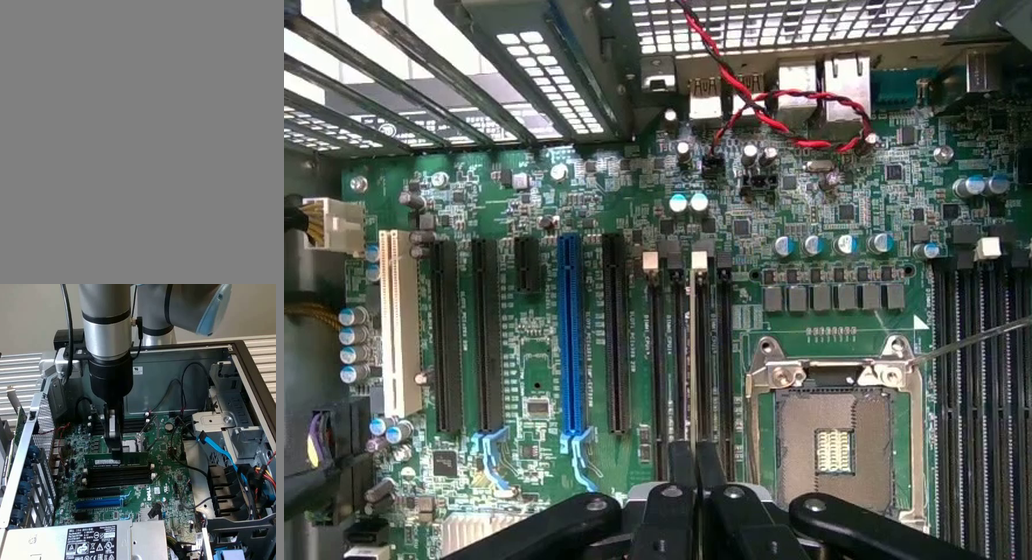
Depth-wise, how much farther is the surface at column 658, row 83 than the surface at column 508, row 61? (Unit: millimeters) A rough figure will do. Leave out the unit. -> 51
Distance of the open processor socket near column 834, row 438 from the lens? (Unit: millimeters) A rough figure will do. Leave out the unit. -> 204
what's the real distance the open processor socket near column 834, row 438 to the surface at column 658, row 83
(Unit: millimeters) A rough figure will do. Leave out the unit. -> 170
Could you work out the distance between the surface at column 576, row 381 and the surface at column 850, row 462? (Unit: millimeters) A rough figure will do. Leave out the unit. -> 127
